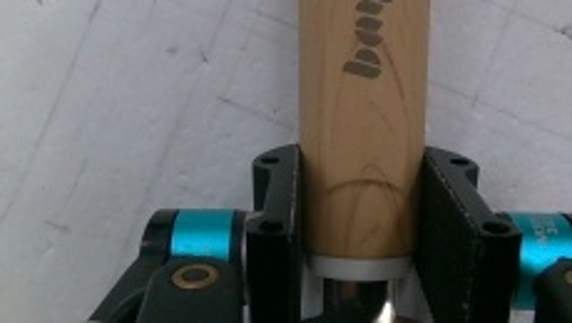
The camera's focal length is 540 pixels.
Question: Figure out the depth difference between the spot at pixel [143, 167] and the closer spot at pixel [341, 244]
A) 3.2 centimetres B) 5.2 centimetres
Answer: A

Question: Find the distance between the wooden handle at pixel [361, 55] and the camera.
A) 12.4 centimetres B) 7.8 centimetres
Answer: B

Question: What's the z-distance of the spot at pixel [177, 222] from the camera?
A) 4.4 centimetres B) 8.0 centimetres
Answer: B

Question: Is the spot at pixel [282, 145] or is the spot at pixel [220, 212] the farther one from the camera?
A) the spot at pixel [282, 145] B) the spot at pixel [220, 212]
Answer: A

